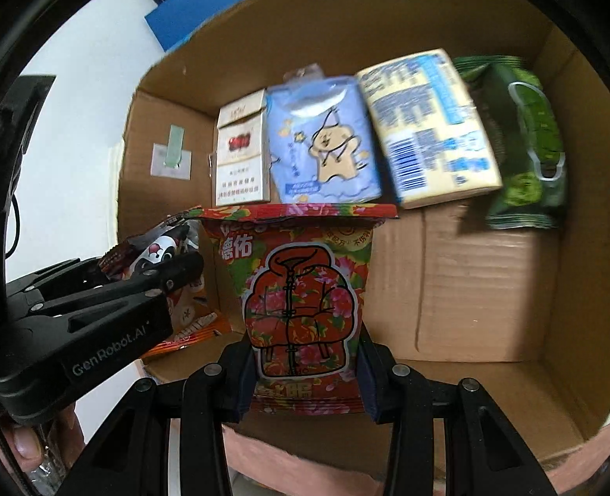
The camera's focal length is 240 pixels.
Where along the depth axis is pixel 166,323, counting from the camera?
Roughly 76 millimeters from the viewpoint.
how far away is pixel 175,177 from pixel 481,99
Roughly 243 millimeters.
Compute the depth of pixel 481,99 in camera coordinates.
It's 92 millimeters away.
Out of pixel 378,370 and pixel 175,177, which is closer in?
It's pixel 378,370.
